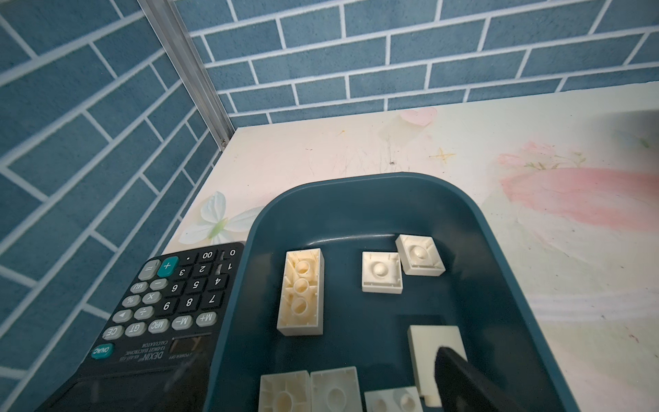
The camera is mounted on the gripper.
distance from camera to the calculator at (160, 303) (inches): 8.2
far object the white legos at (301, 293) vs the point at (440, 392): white legos at (301, 293)
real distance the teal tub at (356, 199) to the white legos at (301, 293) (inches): 3.5
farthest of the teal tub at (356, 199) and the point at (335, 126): point at (335, 126)
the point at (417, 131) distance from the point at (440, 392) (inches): 12.3
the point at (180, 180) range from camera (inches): 15.1
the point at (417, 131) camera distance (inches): 12.9
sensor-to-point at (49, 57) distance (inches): 9.0
